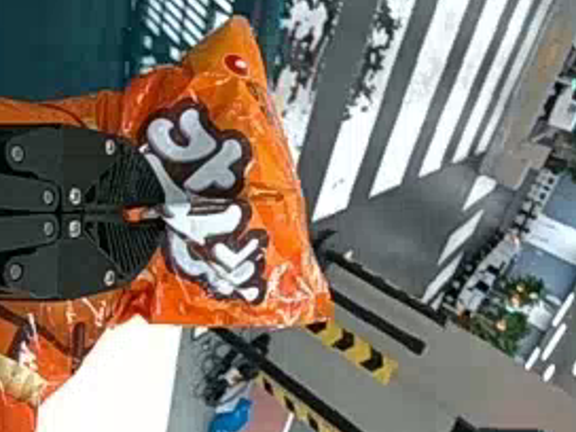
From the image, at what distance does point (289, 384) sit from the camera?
70.76 inches

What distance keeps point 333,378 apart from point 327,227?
903 mm

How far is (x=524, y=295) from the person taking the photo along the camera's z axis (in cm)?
978.8

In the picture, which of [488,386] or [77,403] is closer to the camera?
[77,403]

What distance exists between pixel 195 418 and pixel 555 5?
5798mm

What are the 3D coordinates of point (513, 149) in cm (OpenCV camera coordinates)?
(324.1, -96.1, 641.8)

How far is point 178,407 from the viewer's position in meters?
2.449

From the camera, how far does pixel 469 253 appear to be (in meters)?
9.429

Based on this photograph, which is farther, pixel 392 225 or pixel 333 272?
pixel 392 225

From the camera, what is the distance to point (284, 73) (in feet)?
6.097

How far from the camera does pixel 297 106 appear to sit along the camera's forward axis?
6.691 ft

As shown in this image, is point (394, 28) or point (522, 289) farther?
point (522, 289)

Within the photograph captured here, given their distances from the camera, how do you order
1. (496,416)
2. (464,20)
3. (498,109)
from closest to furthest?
1. (496,416)
2. (464,20)
3. (498,109)

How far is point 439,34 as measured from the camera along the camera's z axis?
2.900 metres

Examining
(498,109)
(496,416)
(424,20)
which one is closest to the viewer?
(496,416)

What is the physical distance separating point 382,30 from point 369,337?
1683mm

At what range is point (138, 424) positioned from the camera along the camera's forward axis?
2.448 feet

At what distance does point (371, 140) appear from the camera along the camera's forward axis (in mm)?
2847

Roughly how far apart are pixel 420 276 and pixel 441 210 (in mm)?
1265

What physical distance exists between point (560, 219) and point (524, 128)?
6.961 metres

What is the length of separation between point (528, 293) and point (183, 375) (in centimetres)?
947.8

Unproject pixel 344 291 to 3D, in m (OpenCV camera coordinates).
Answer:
(0.397, 0.526, 3.213)

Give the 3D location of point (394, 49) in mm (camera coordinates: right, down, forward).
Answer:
(601, -933, 2532)
